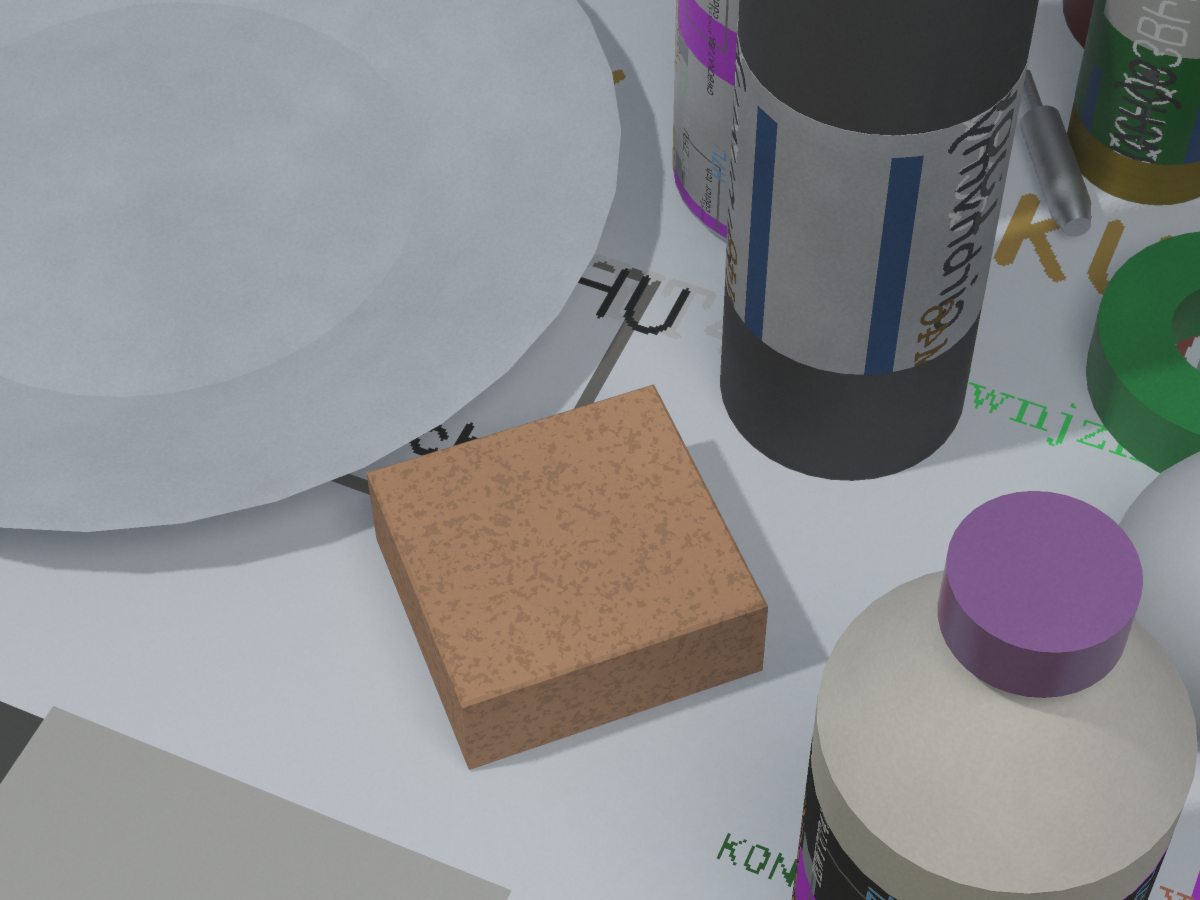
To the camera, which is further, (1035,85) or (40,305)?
(1035,85)

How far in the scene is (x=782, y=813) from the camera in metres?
0.501

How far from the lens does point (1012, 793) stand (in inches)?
14.56

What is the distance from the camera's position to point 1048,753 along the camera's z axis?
36.7 cm

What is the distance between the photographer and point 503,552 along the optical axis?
50.9 centimetres

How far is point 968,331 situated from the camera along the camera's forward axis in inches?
20.91

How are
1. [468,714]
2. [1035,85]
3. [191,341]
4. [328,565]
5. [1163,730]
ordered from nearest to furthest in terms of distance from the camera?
[1163,730], [468,714], [328,565], [191,341], [1035,85]

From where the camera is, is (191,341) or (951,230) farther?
(191,341)

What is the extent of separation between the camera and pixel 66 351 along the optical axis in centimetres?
57.5

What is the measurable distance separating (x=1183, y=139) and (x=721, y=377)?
0.133 metres

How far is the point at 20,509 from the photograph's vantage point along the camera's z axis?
0.527m

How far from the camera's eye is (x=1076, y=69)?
0.638 m

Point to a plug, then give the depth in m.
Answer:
(1055, 163), 0.602 m

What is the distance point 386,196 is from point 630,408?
0.111 m

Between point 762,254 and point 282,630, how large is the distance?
0.452 feet

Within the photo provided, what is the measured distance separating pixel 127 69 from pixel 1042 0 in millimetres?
254

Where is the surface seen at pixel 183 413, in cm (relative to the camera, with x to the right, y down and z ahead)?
(-10.0, -0.9, 55.9)

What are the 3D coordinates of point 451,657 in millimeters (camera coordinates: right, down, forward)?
(-31, 44, 493)
